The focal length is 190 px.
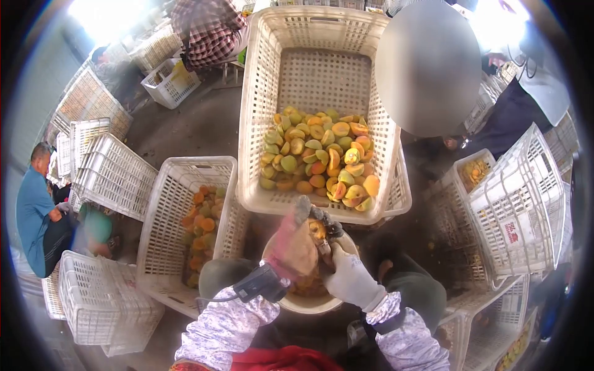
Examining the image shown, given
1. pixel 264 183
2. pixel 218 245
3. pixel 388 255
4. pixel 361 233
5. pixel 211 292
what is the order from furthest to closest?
pixel 361 233 → pixel 388 255 → pixel 264 183 → pixel 218 245 → pixel 211 292

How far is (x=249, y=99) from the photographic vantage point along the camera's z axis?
1.261ft

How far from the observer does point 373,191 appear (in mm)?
453

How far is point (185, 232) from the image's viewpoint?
741mm

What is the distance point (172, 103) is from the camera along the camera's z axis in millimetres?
1063

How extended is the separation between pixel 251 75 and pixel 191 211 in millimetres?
645

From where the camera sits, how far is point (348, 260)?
10.76 inches

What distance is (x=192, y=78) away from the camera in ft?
3.578

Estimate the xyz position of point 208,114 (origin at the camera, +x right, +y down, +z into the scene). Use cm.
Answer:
(-54.7, -50.8, 103.0)

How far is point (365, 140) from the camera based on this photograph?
494 millimetres

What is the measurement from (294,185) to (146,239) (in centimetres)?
56.9

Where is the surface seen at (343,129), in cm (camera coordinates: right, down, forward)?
(13.6, -18.8, 50.6)

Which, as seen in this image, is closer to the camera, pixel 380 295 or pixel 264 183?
pixel 380 295

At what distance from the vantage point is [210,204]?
77.4 centimetres

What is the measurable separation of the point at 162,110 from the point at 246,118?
1.320 m

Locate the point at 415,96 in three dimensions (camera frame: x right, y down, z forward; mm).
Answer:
(754, -627, 905)

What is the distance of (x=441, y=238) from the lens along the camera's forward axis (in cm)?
61.4

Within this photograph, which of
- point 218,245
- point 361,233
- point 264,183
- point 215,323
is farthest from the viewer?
point 361,233

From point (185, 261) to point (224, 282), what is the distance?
2.068ft

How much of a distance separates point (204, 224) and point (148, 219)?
231 millimetres

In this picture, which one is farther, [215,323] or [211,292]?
[211,292]

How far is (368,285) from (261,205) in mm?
318

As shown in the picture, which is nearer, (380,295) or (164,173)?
(380,295)
